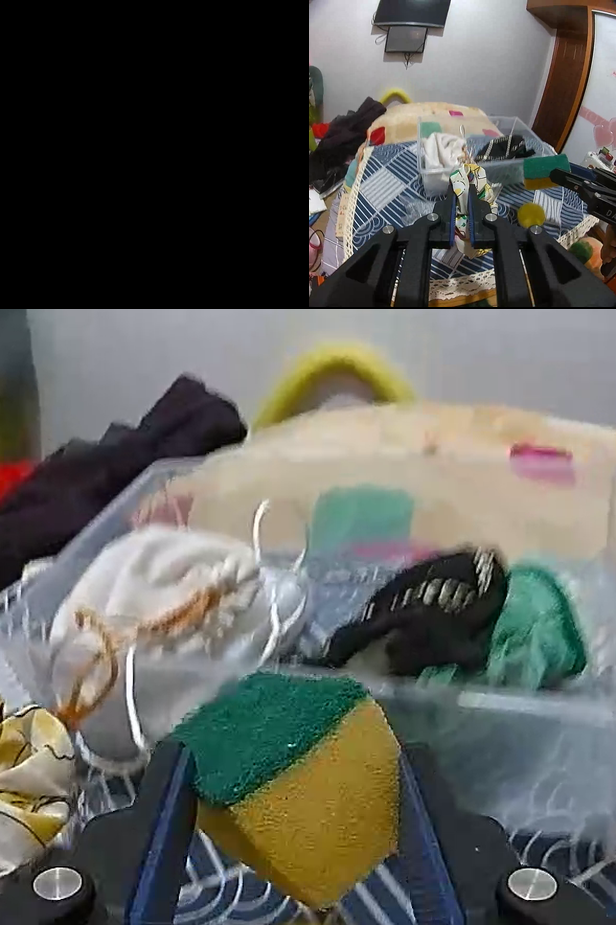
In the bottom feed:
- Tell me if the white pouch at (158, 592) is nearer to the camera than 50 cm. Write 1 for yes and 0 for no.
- 1
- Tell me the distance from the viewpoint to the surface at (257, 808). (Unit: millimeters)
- approx. 108 mm
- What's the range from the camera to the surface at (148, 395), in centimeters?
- approx. 170.5 cm
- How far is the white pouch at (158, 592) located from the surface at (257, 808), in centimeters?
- approx. 19.2 cm
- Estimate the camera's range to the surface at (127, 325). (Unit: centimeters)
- approx. 159.7 cm
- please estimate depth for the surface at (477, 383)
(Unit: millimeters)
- approx. 1514 mm
